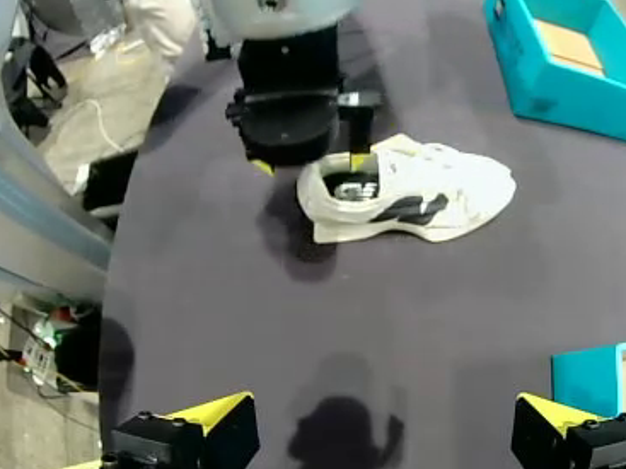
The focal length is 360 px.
(1) Of the spot at pixel (384, 258) and the white sneaker near (413, 191), which is a longer way from the camera? Answer in a sentence.
Solution: Between the spot at pixel (384, 258) and the white sneaker near (413, 191), the greater distance from the camera belongs to the spot at pixel (384, 258).
(2) what's the real distance the spot at pixel (384, 258) to the white sneaker near (413, 191)
I need it in inches. Answer in a sentence.
Solution: As the crow flies, the spot at pixel (384, 258) to the white sneaker near (413, 191) is 4.2 in.
(3) How far is the spot at pixel (272, 302) from the spot at pixel (302, 331) in inches? Answer in a sentence.
Solution: Going straight from the spot at pixel (272, 302) to the spot at pixel (302, 331) covers 2.1 in.
(4) Which of the spot at pixel (389, 384) and the spot at pixel (611, 457) is at the front, depth-wise? Answer in a sentence.
Solution: Between the spot at pixel (389, 384) and the spot at pixel (611, 457), the one more in the foreground is the spot at pixel (611, 457).
(5) What depth would a depth sensor at the camera report for the spot at pixel (580, 224) in inches? Answer in a sentence.
Solution: The spot at pixel (580, 224) has a depth from the camera of 17.6 in.
(6) Check: the spot at pixel (272, 302) nearer than 34 in to camera?
Solution: yes
(7) How far does the camera sit from the spot at pixel (302, 331) in inches? Answer in a sentence.
Solution: Along the camera's viewing axis, the spot at pixel (302, 331) is 17.1 in out.
(8) Where along the depth axis is the spot at pixel (389, 466), counting from the camera in inches? Answer in a sentence.
Solution: The scene depth at the spot at pixel (389, 466) is 14.2 in.
